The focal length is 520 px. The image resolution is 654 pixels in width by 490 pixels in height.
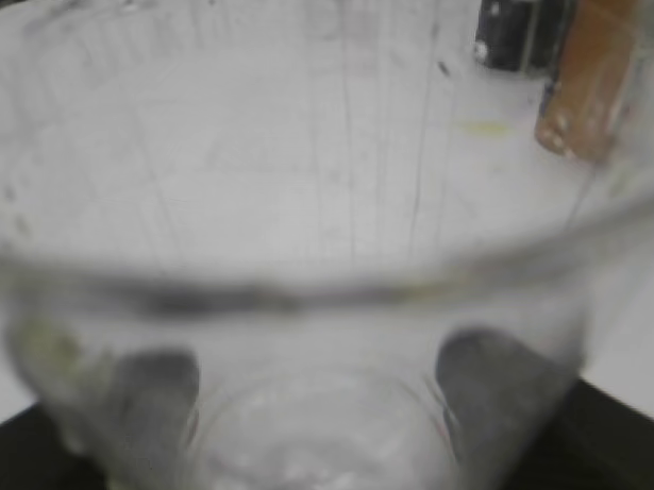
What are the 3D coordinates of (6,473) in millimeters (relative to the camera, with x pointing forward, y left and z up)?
(59, 36, -26)

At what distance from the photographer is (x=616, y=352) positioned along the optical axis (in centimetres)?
17.5

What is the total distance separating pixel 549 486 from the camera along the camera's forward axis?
69 millimetres

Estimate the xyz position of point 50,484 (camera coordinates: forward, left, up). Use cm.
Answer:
(5.7, 3.0, -2.6)

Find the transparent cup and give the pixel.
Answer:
(292, 259)

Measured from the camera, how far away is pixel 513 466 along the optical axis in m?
0.081

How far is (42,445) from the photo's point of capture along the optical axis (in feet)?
0.217

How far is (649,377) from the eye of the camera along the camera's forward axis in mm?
167

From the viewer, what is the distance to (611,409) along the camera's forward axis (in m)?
0.076

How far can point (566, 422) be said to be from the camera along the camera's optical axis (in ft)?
0.236

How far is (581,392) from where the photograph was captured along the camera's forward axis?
8.1cm
